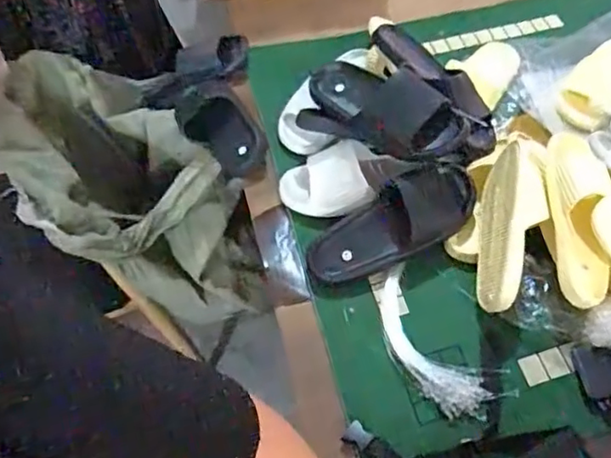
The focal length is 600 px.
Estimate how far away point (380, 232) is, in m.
0.842
